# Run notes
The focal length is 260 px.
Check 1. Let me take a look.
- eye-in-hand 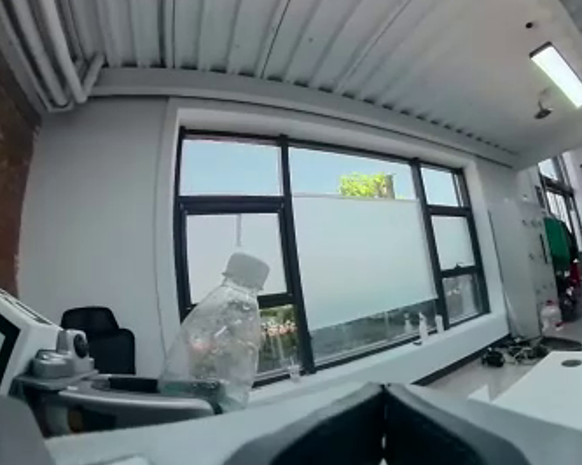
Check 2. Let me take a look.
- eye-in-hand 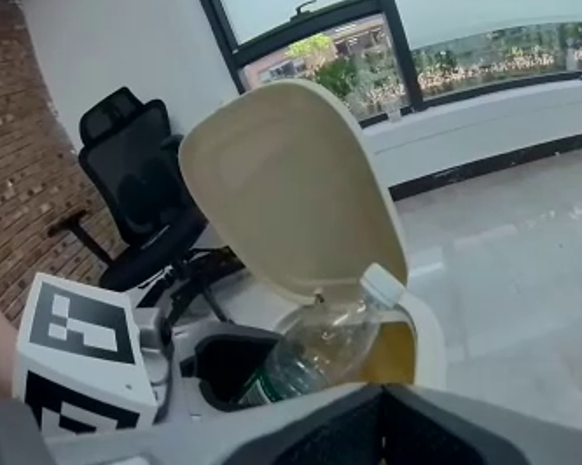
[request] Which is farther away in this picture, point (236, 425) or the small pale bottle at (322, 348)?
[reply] the small pale bottle at (322, 348)
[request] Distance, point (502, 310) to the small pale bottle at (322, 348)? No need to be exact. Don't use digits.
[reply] sixty-six centimetres
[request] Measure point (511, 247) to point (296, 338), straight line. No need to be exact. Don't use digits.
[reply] eighty-seven centimetres
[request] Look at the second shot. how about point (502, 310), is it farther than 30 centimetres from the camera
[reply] yes
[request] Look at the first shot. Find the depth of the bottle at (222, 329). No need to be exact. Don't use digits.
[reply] eighteen centimetres
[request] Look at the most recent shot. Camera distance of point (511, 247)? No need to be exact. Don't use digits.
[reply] sixty-seven centimetres
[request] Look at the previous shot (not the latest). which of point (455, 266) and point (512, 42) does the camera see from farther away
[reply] point (455, 266)
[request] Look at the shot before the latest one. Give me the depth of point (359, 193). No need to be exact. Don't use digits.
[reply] two hundred sixty-two centimetres
